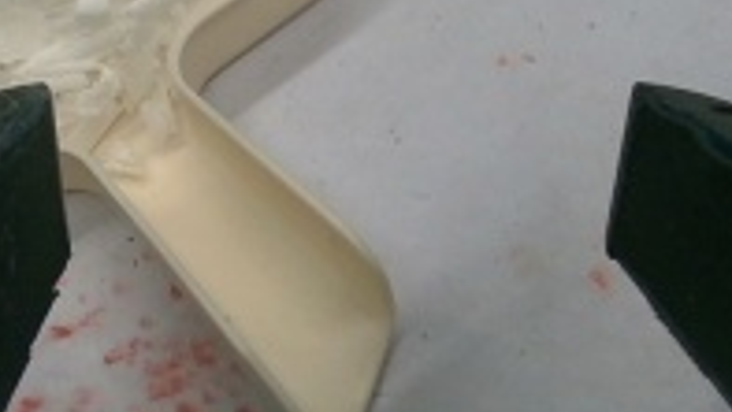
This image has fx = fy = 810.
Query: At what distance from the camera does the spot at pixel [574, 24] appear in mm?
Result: 179
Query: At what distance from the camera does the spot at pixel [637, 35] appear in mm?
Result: 176
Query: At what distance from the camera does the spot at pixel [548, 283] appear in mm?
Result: 149
